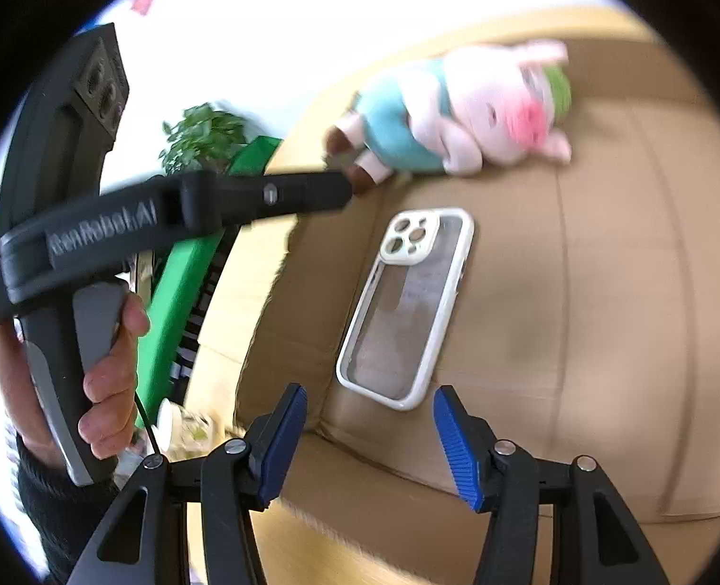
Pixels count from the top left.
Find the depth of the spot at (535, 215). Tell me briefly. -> The camera is 146 millimeters from the spot at (535, 215).
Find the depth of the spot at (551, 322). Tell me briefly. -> The camera is 120 millimeters from the spot at (551, 322).
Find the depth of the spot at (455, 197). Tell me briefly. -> The camera is 190 millimeters from the spot at (455, 197).
